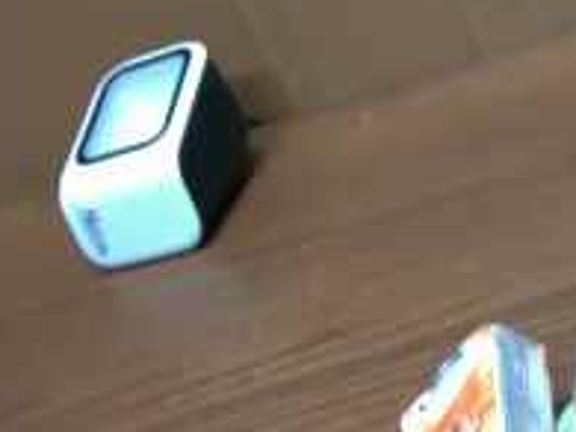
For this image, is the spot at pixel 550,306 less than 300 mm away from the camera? no
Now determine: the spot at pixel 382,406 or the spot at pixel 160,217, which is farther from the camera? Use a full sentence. In terms of distance to the camera, between the spot at pixel 382,406 and the spot at pixel 160,217 the larger belongs to the spot at pixel 160,217.
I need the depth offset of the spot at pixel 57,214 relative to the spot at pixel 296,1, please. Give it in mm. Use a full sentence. In this image, the spot at pixel 57,214 is behind the spot at pixel 296,1 by roughly 115 mm.
